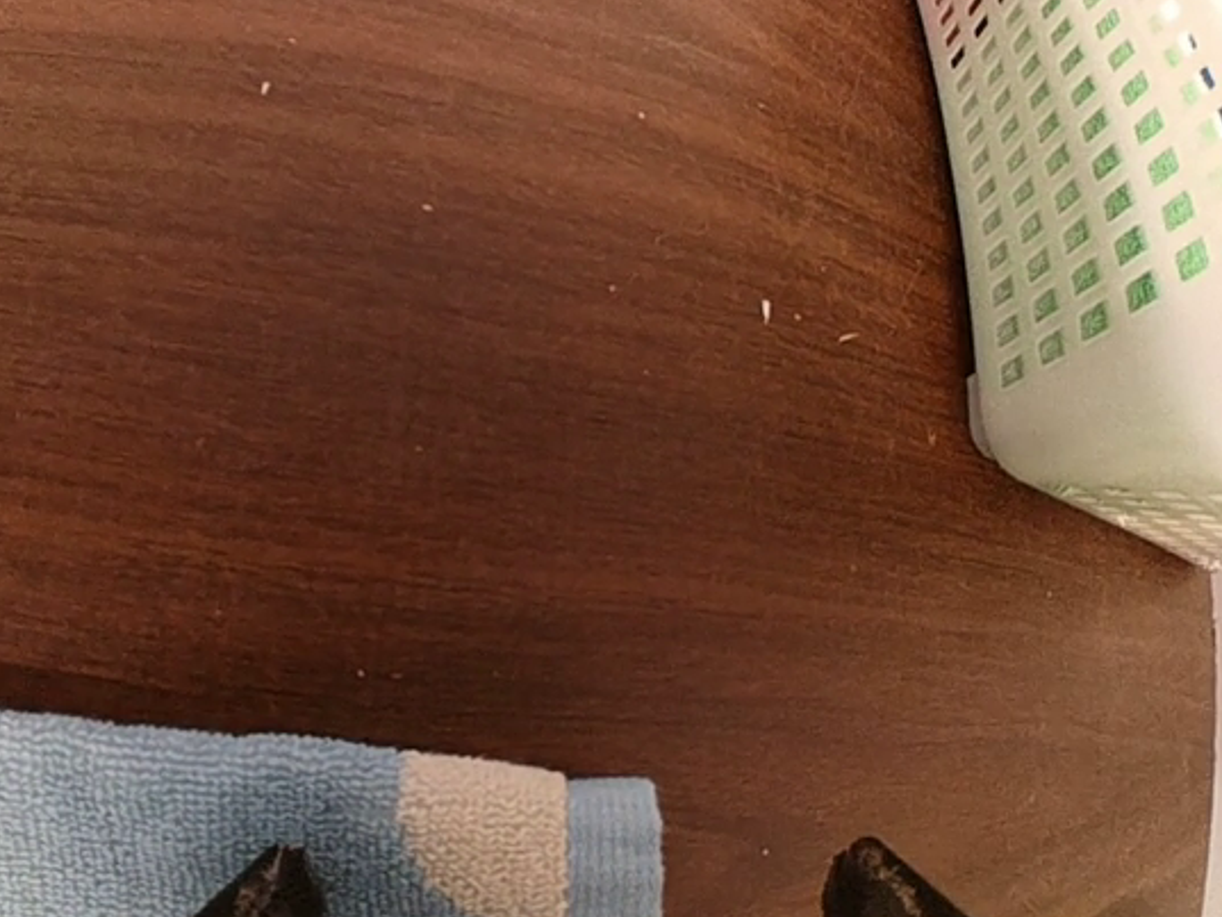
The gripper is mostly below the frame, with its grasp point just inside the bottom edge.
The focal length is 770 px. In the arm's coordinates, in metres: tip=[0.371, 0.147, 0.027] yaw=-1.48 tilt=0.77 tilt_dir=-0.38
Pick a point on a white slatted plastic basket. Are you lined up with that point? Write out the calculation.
White slatted plastic basket: at (1104, 62)
Where the gripper would land, going straight down: (546, 874)
Gap right in the picture ≈ 0.104 m
Gap up in the picture ≈ 0.144 m
Picture right, in the arm's axes = (cos(yaw), sin(yaw)) = (cos(-1.48), sin(-1.48)) = (0.091, -0.996)
Picture up, in the arm's axes = (-sin(yaw), cos(yaw)) = (0.996, 0.091)
Move = gap right × picture right + gap up × picture up = 0.104 × (0.091, -0.996) + 0.144 × (0.996, 0.091) = (0.153, -0.090) m
Target = tip + move = (0.371, 0.147) + (0.153, -0.090) = (0.524, 0.057) m
Length of the move = √(0.153² + (-0.090)²) = 0.178 m
Lined up (within 0.02 m)? 0.178 ≥ 0.02, so no
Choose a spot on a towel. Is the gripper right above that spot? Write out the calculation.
Towel: at (12, 856)
Where the gripper would land, going straight down: (546, 874)
Gap right in the picture ≈ -0.076 m
Gap up in the picture ≈ 0.001 m
Picture right, in the arm's axes = (cos(yaw), sin(yaw)) = (cos(-1.48), sin(-1.48)) = (0.091, -0.996)
Picture up, in the arm's axes = (-sin(yaw), cos(yaw)) = (0.996, 0.091)
Move = gap right × picture right + gap up × picture up = -0.076 × (0.091, -0.996) + 0.001 × (0.996, 0.091) = (-0.006, 0.076) m
Target = tip + move = (0.371, 0.147) + (-0.006, 0.076) = (0.365, 0.223) m
Length of the move = √((-0.006)² + 0.076²) = 0.076 m
Lined up (within 0.02 m)? 0.076 ≥ 0.02, so no
